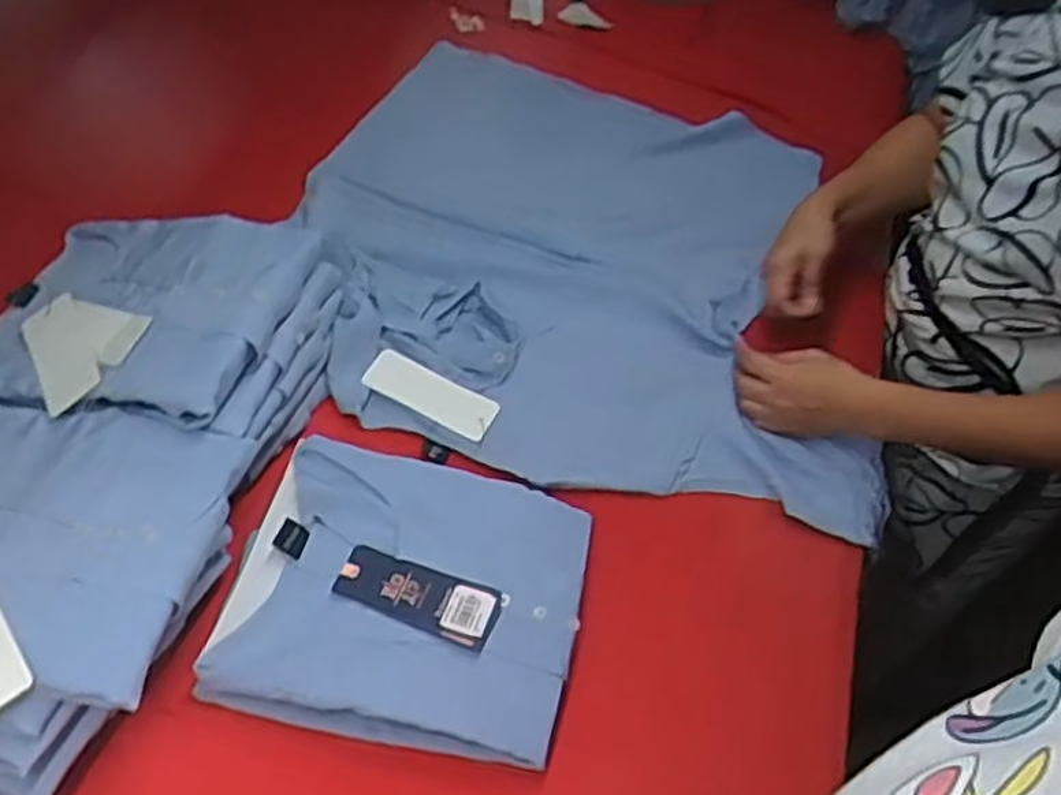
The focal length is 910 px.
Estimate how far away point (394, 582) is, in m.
0.67
